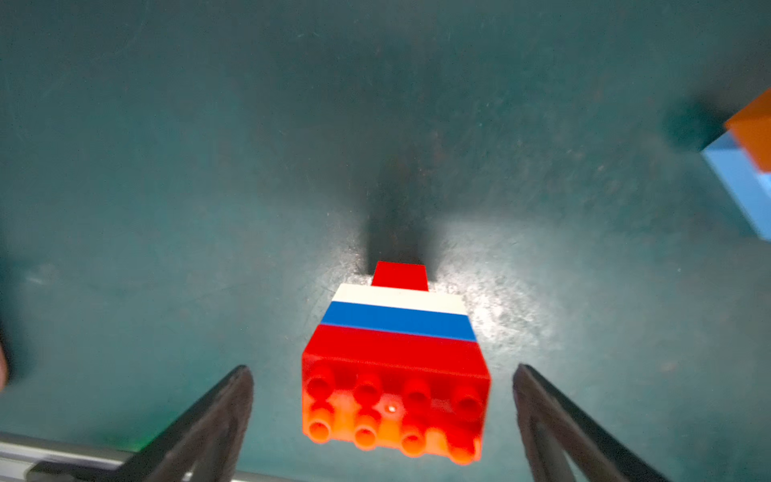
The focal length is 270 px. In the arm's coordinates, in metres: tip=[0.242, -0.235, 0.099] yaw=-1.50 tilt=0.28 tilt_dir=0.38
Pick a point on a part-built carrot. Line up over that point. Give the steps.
Part-built carrot: at (396, 359)
Where the gripper would land: (382, 387)
Gap right in the image ≈ 0.005 m
Gap up in the image ≈ 0.012 m
Image right, in the arm's axes = (cos(yaw), sin(yaw)) = (cos(-1.50), sin(-1.50)) = (0.071, -0.997)
Image up, in the arm's axes = (-sin(yaw), cos(yaw)) = (0.997, 0.071)
Move = gap right × image right + gap up × image up = 0.005 × (0.071, -0.997) + 0.012 × (0.997, 0.071) = (0.012, -0.004) m
Target = tip + move = (0.242, -0.235) + (0.012, -0.004) = (0.254, -0.239) m
Distance to move = √(0.012² + (-0.004)²) = 0.013 m
Lined up to begin with (within 0.02 m)? 0.013 < 0.02, so yes
